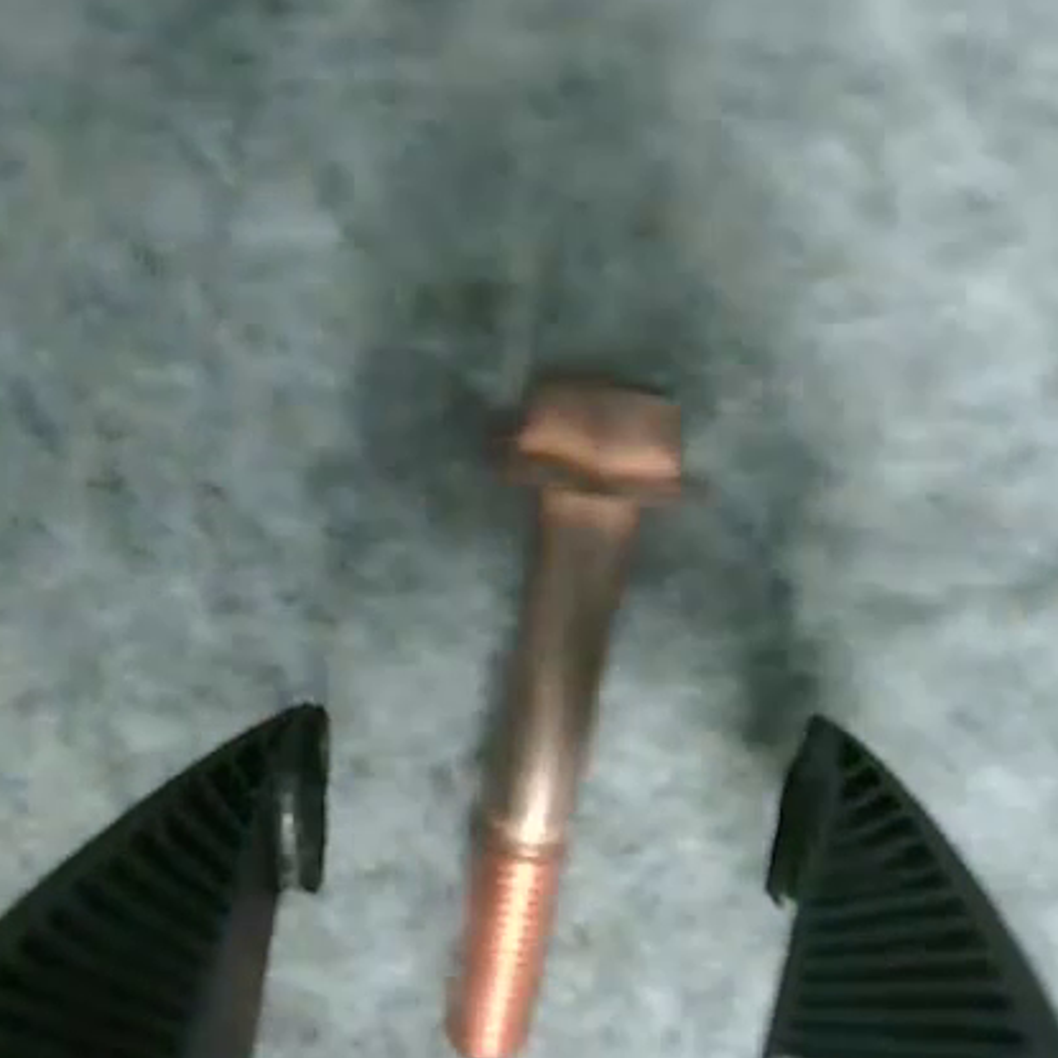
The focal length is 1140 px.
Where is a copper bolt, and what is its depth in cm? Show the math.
Pixel: (562, 679)
Edges: (535, 1009), (603, 383)
Size in the image = sqrt((603 - 535)^2 + (1009 - 383)^2) = 630 px
Physical size: about 6.8 cm
Distance from the camera = focal length * physical size / size in the image = 1140 * 6.8 / 630 = 12.3 cm
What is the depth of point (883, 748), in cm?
12.5
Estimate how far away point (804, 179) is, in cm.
11.2
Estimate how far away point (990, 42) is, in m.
0.11
